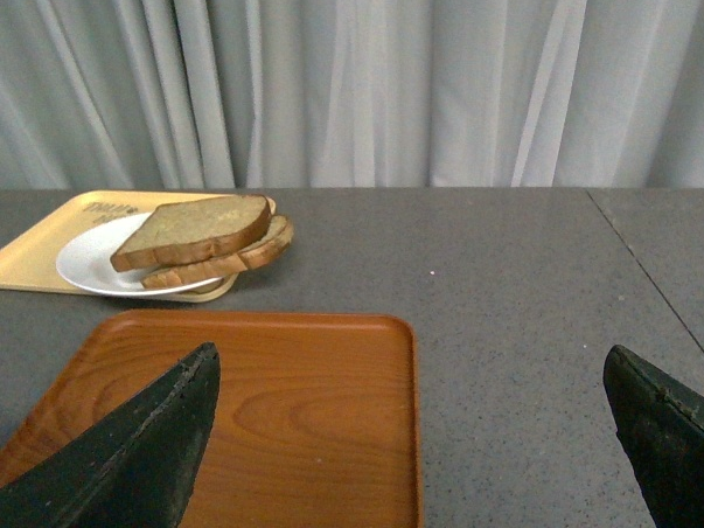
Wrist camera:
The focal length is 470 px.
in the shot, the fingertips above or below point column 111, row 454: above
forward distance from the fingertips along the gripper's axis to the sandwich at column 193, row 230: 13.5 in
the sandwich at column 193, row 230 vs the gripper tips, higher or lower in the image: higher
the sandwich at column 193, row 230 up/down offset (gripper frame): 5.7 in down
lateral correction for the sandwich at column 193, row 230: left
